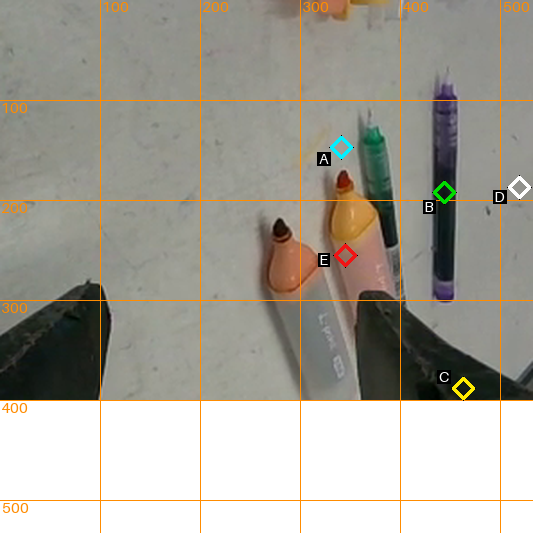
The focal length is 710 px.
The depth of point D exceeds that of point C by 0.34 m.
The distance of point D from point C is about 0.36 m.
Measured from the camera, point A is 0.28 m away.
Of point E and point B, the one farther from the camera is point B.
